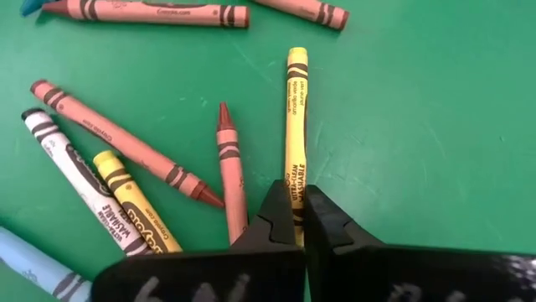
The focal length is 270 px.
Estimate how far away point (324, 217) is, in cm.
7.6
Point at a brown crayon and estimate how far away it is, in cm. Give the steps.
Pixel: (142, 154)
Opposite edges: (33, 84), (223, 206)
Size in pixels = sqrt((223 - 33)**2 + (206 - 84)**2) = 226 px
Actual size ~ 8.4 cm
Depth = focal length * actual size / size in pixels = 270 * 8.4 / 226 = 10.0 cm
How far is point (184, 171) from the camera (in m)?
0.100
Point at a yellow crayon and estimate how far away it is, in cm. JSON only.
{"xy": [157, 235], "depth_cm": 9.4}
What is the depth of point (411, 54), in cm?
11.5
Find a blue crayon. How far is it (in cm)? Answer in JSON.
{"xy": [53, 277], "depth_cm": 9.0}
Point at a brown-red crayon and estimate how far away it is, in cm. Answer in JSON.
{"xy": [226, 134], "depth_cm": 10.0}
